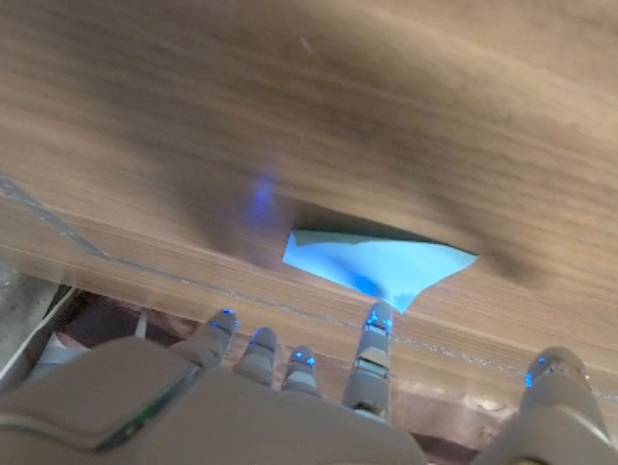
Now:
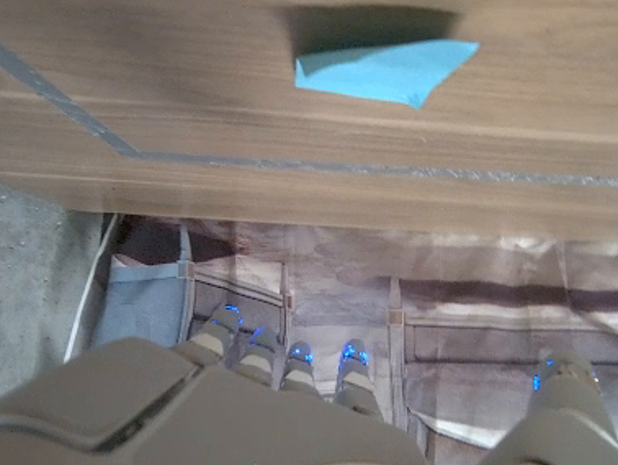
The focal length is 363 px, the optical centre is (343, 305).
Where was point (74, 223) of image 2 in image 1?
[25, 286]
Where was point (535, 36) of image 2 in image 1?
[526, 287]
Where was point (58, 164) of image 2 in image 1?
[17, 241]
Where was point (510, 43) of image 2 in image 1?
[501, 285]
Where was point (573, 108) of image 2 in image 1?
[552, 337]
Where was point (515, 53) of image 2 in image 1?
[505, 292]
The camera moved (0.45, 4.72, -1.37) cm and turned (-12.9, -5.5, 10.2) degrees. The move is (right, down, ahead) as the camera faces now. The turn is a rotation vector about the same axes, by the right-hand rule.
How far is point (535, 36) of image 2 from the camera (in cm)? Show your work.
Match in image 1: (526, 287)
Lens distortion: small, but non-square pixels can throw off triangulation
Depth ≈ 14.5 cm
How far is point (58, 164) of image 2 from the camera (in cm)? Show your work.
Match in image 1: (17, 241)
Lens distortion: small, but non-square pixels can throw off triangulation
Depth ≈ 34.2 cm
